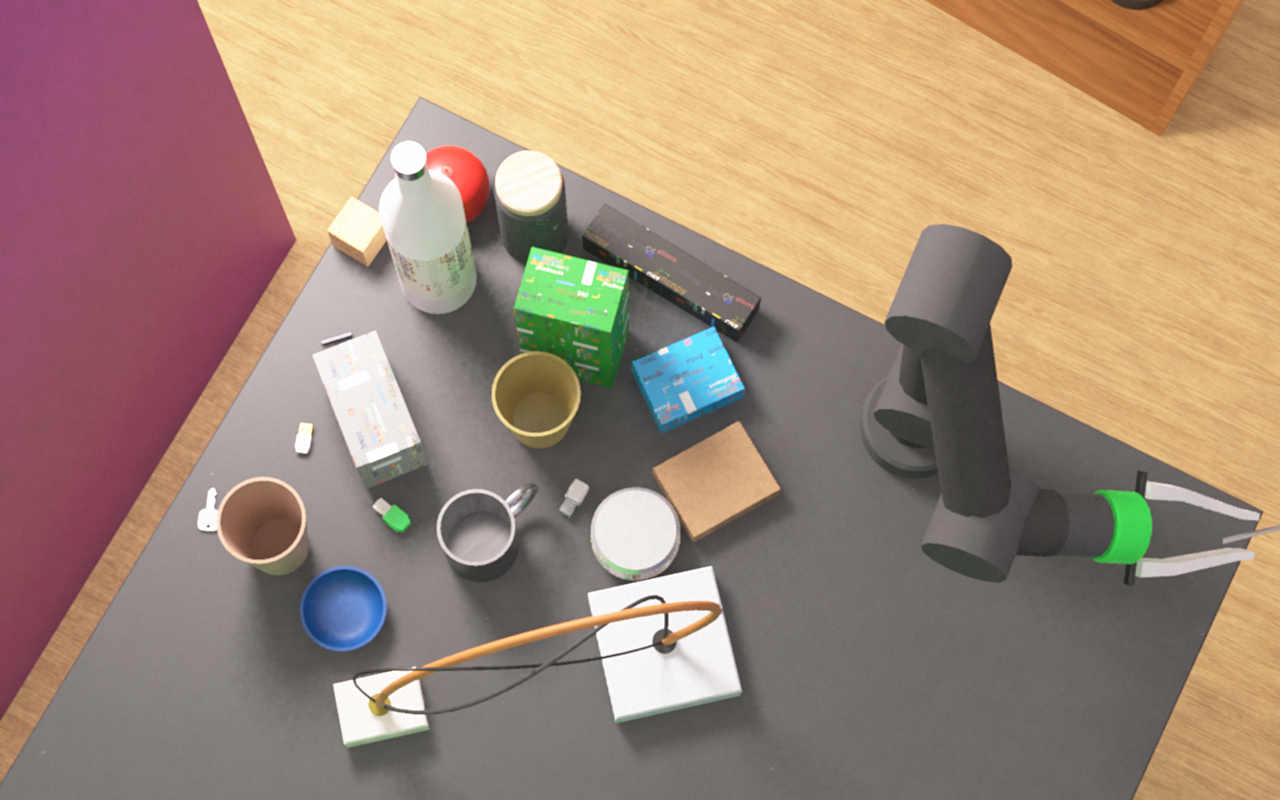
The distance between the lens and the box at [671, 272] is 6.9 feet.
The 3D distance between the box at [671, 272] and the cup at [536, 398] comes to 0.6 feet.
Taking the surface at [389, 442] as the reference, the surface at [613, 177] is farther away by 3.3 feet.
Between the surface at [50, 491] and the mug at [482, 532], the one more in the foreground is the mug at [482, 532].
